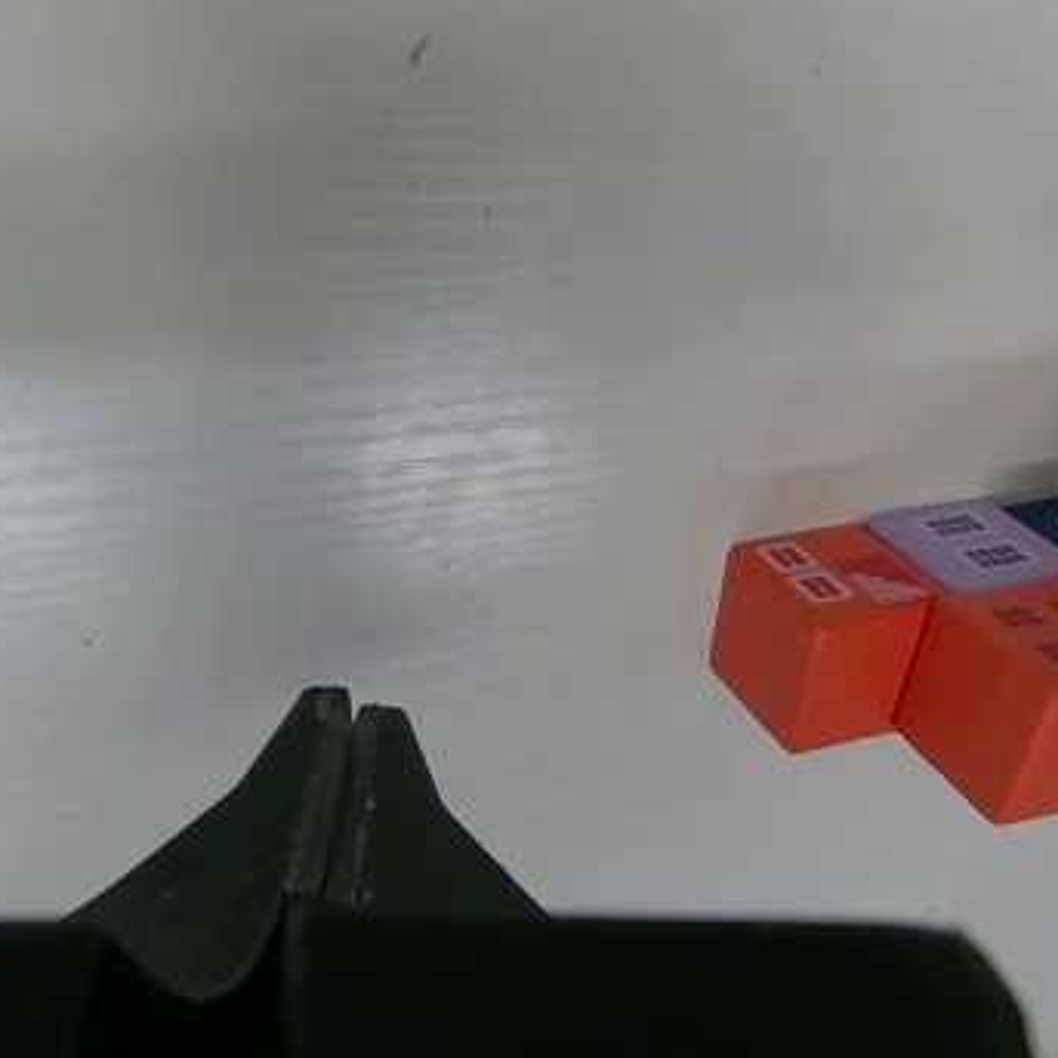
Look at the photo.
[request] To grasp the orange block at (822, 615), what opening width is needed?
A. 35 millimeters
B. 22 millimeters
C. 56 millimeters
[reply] A. 35 millimeters
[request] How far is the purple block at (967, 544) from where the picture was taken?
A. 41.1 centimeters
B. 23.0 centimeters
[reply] B. 23.0 centimeters
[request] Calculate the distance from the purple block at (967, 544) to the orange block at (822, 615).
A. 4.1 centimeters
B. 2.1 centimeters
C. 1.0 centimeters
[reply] A. 4.1 centimeters
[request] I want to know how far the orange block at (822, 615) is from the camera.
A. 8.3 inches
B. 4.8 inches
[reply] A. 8.3 inches
